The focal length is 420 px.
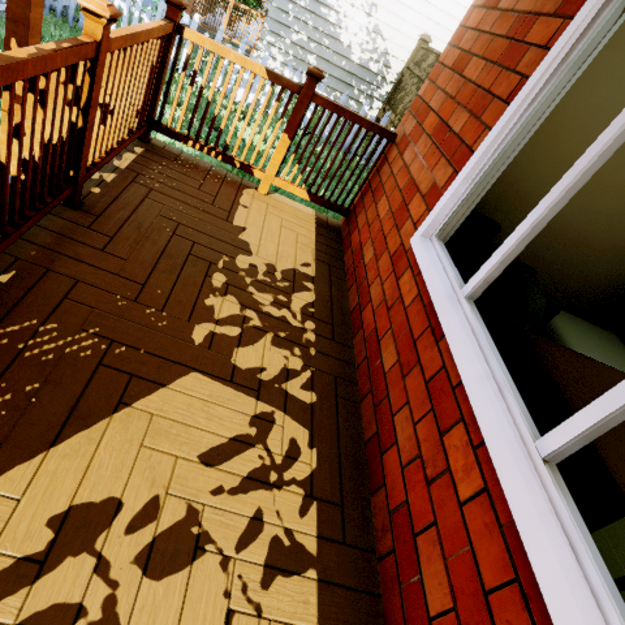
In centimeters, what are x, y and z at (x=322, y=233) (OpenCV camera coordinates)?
(7, -69, 358)

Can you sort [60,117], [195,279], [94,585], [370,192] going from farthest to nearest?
[370,192] > [195,279] > [60,117] > [94,585]

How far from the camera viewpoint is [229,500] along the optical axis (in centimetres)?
160

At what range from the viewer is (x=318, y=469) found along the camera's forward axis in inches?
74.2

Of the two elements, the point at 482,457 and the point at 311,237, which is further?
the point at 311,237

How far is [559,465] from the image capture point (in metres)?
1.76

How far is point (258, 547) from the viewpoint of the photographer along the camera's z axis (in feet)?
5.03

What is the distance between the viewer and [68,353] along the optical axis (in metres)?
1.67

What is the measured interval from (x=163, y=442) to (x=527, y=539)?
122 centimetres

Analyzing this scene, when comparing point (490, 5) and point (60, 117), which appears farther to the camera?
point (490, 5)

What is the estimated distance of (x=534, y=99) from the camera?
183cm

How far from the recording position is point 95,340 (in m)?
1.78

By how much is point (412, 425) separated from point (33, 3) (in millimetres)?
3480

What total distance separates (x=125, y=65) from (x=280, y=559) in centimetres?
264

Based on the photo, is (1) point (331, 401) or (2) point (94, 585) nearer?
(2) point (94, 585)

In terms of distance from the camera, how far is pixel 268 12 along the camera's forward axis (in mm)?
9257

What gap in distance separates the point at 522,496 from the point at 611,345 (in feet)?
9.97

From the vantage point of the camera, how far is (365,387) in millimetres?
2317

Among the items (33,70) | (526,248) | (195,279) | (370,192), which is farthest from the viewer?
(526,248)

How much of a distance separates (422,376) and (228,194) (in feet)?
7.29

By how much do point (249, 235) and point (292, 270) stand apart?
0.42 m

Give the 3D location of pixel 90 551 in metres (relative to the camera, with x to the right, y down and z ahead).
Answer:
(-0.68, 0.72, 1.27)

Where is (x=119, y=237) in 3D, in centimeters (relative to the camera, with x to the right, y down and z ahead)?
(-113, -44, 231)
